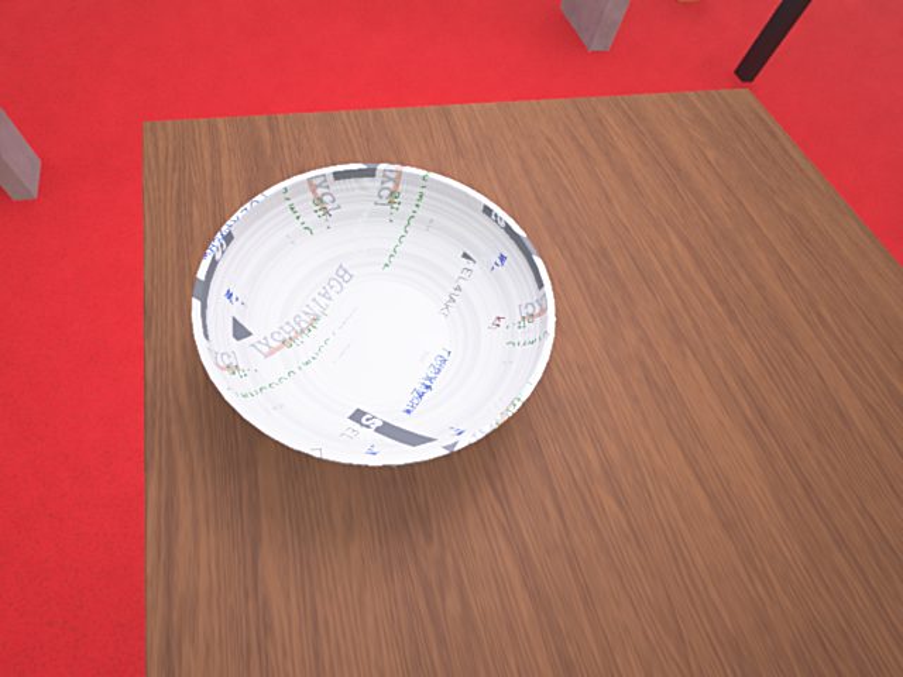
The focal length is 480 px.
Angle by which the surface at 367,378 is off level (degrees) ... 0
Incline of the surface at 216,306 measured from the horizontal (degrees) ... 65
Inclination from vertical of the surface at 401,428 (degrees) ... 51
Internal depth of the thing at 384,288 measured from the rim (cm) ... 7.0
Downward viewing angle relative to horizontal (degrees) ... 60
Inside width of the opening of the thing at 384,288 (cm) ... 23.8
